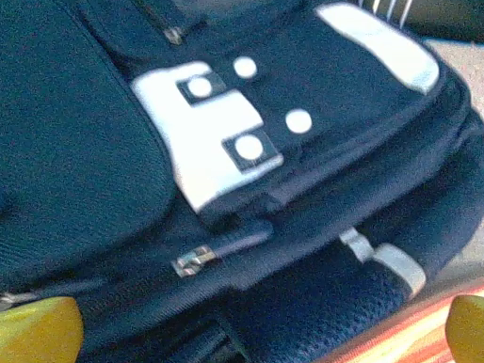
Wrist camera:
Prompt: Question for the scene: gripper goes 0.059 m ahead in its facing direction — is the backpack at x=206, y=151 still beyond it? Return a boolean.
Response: true

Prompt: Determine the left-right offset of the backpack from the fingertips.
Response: left by 0.030 m

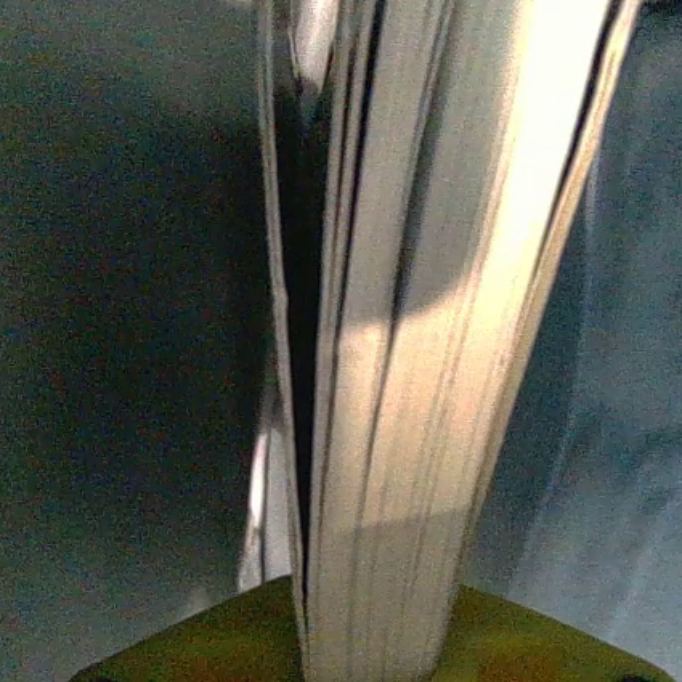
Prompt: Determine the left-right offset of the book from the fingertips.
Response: right by 0.004 m

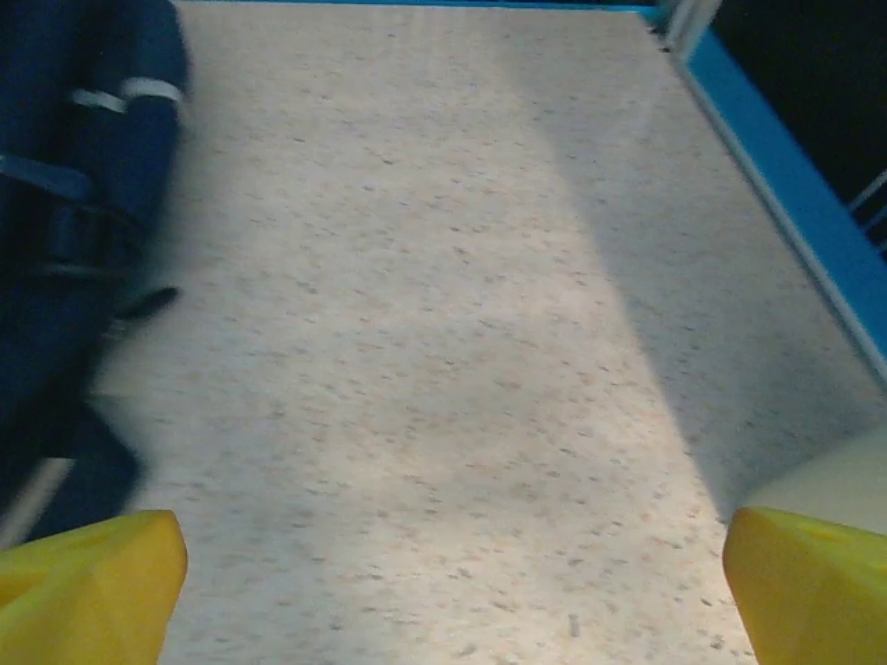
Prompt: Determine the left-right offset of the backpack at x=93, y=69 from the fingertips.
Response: left by 0.179 m

